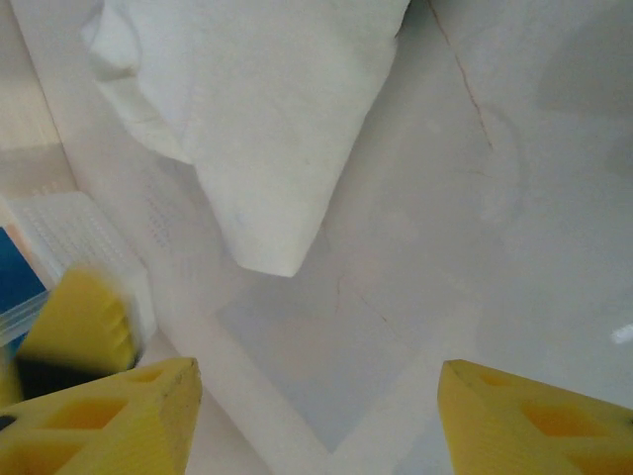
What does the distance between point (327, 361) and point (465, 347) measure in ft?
0.462

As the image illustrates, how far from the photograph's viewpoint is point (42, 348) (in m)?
0.208

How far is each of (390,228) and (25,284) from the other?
853 millimetres

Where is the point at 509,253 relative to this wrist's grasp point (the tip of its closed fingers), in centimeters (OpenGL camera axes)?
(7.0, 2.8, -4.8)

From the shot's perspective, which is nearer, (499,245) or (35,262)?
(499,245)

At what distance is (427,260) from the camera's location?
17.4cm

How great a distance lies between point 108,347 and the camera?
0.678 ft

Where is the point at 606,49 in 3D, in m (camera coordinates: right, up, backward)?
(0.072, 0.046, -0.095)

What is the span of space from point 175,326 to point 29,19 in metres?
0.486

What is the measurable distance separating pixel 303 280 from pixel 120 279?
1.335 ft

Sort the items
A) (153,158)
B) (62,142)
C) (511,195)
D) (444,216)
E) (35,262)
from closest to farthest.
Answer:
(511,195), (444,216), (153,158), (62,142), (35,262)

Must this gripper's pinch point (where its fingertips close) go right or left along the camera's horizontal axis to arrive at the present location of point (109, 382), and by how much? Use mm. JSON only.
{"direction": "left", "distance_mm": 42}

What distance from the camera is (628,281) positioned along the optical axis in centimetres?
11.8

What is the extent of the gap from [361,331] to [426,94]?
155mm

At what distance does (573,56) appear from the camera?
0.100 m

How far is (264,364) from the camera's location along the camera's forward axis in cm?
42.3

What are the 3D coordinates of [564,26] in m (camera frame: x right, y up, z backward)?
(0.064, 0.054, -0.098)

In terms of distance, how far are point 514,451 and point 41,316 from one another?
22.9 cm

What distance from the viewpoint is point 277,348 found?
1.212 ft

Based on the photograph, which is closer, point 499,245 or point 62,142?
point 499,245

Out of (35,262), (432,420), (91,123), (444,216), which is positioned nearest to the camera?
(444,216)

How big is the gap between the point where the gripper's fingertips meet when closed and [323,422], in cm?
32.3

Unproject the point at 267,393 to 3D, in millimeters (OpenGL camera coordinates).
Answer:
(-59, -194, -482)

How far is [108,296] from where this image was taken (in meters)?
0.204

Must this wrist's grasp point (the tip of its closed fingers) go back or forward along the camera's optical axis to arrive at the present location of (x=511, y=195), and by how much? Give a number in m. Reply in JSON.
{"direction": "forward", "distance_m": 0.037}

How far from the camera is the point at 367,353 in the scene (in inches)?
9.95

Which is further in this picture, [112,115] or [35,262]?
[35,262]
